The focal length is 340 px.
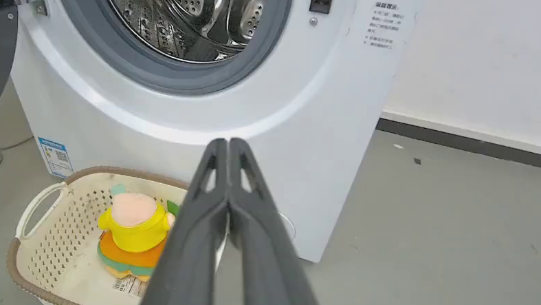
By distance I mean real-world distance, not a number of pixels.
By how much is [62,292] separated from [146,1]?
0.648 m

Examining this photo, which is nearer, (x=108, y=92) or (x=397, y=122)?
(x=108, y=92)

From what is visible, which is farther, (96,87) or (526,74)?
(526,74)

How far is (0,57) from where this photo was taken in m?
0.420

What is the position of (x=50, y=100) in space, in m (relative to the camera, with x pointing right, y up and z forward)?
(-0.396, 0.092, 0.556)

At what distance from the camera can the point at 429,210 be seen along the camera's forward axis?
0.830m

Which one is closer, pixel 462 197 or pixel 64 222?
pixel 64 222

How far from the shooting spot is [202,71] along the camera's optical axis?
1.564ft

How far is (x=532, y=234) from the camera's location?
81.6 cm

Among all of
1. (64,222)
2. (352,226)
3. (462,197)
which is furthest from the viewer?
(462,197)

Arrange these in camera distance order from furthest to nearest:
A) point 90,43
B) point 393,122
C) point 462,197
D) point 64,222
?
point 393,122 → point 462,197 → point 64,222 → point 90,43

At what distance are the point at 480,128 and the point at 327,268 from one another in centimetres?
59.7

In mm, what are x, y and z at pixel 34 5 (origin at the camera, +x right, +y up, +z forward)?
(-356, 223, 451)

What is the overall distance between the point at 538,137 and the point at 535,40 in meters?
0.271

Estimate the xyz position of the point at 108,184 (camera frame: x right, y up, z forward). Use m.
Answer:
(-0.297, -0.060, 0.595)

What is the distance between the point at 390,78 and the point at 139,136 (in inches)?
15.48

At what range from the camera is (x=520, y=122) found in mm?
930

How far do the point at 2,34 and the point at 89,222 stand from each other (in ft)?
1.194

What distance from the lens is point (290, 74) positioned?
441 mm

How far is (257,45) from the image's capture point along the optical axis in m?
0.422

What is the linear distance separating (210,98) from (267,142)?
4.20 inches

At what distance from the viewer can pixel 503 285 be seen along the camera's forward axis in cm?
71.1

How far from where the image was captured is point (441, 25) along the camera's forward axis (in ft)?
2.712
